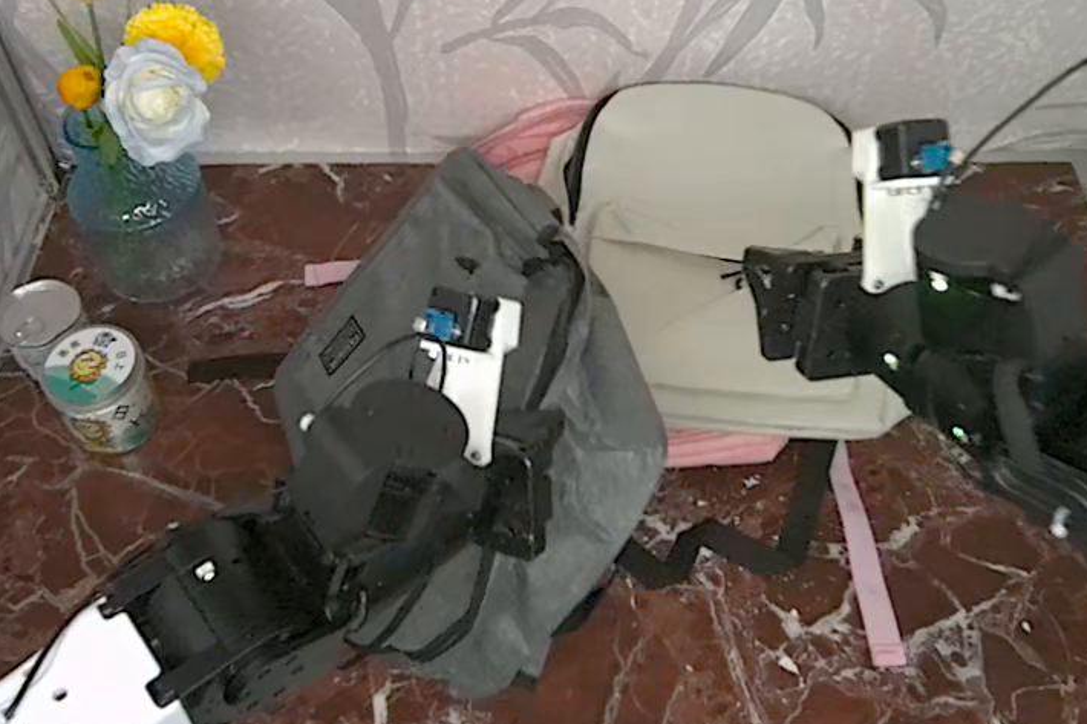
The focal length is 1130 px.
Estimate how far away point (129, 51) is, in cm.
80.2
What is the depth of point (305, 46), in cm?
116.1
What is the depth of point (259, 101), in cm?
121.6
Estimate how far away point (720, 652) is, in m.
0.893
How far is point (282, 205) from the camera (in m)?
1.202
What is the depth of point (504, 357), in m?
0.614
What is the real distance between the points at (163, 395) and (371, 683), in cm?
34.3
